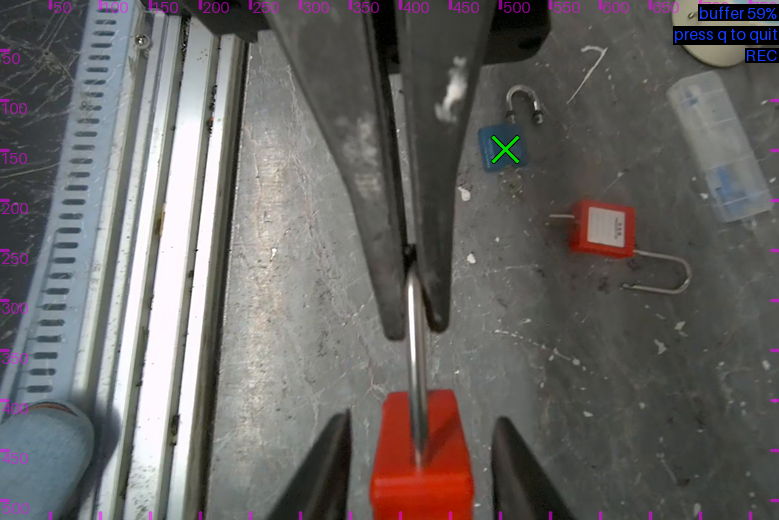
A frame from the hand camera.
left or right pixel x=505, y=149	right
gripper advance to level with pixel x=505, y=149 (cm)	24.4
